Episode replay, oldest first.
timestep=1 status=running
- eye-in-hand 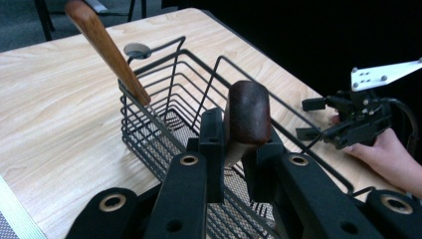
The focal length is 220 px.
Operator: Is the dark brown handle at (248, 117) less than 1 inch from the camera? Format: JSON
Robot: {"answer": false}
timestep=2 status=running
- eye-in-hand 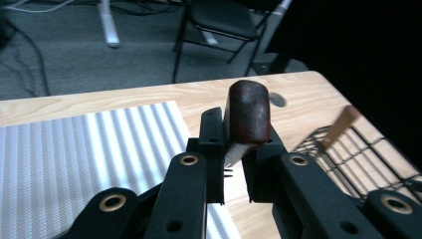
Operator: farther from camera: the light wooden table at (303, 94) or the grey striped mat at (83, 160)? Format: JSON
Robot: {"answer": "light wooden table"}
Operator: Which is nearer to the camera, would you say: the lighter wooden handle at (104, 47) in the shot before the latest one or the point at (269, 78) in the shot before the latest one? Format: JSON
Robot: {"answer": "lighter wooden handle at (104, 47) in the shot before the latest one"}
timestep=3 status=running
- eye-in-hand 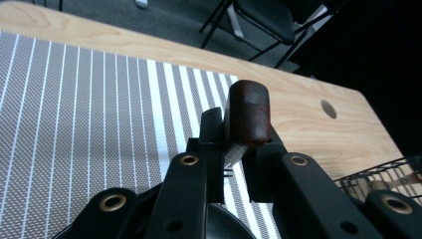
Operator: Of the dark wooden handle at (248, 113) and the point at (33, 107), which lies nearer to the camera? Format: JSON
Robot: {"answer": "dark wooden handle at (248, 113)"}
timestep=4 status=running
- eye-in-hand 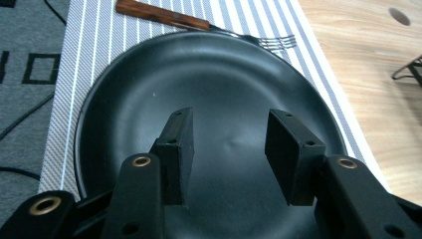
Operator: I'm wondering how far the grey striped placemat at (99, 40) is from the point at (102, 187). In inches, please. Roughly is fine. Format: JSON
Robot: {"answer_in": 6}
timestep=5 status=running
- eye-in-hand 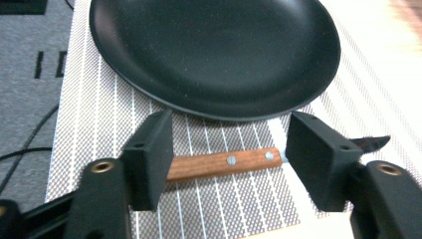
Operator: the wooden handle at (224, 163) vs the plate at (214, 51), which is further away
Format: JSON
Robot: {"answer": "plate"}
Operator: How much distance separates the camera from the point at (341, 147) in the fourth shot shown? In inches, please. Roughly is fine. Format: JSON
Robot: {"answer_in": 8}
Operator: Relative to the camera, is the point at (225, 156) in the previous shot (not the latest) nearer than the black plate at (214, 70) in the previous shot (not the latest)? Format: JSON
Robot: {"answer": true}
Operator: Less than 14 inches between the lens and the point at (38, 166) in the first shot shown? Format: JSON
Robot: {"answer": true}
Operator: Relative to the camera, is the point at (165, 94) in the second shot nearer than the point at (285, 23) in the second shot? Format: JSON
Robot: {"answer": true}
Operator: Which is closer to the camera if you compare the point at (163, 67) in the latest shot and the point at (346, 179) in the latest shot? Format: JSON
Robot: {"answer": "point at (346, 179) in the latest shot"}
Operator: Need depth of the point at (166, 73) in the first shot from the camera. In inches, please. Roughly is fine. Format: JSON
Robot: {"answer_in": 15}
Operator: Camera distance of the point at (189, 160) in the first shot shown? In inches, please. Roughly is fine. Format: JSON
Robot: {"answer_in": 3}
